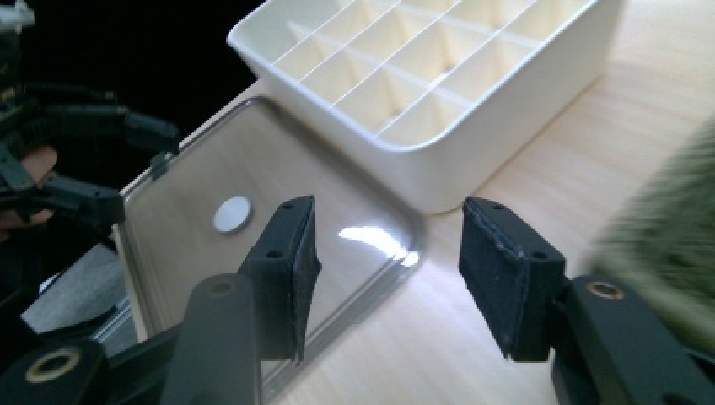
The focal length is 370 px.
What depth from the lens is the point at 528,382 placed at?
17.7 centimetres

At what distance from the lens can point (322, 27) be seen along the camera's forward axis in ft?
1.180

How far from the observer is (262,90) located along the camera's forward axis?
0.431 meters

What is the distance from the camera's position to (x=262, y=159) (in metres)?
0.355

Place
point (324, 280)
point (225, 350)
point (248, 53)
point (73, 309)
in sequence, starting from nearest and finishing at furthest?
point (225, 350)
point (324, 280)
point (248, 53)
point (73, 309)

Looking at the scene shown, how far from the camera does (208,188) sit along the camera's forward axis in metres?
0.363

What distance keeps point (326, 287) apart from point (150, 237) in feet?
0.680

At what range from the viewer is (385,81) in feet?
0.946

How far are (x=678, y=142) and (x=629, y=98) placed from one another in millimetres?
45

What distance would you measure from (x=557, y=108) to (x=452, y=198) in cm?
9.8

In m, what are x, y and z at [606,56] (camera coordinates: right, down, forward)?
(0.172, -0.100, 0.249)

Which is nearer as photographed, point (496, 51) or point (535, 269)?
point (535, 269)

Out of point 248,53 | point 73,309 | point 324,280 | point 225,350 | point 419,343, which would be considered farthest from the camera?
point 73,309

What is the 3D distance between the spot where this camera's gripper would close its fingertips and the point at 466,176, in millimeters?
127

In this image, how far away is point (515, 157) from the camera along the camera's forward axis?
0.251 meters

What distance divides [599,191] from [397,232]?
0.125 metres

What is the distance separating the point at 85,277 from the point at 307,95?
5.542 feet

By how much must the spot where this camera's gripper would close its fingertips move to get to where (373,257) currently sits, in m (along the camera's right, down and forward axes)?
(0.003, 0.029, 0.136)

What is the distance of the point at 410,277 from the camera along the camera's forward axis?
23.0cm

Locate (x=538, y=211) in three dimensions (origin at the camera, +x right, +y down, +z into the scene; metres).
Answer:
(0.112, 0.006, 0.223)

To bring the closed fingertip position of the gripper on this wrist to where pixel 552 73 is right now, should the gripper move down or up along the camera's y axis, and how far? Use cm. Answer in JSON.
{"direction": "up", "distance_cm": 8.4}

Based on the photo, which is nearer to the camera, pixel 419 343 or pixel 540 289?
pixel 540 289

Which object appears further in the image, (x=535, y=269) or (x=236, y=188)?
(x=236, y=188)

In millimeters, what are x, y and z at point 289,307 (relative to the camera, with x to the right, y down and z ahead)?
(-13, 21, 74)

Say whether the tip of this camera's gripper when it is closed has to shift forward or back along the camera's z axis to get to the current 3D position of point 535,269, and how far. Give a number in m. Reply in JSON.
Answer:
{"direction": "back", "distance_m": 0.043}

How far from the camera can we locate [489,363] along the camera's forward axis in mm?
188

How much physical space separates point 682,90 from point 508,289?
25.5cm
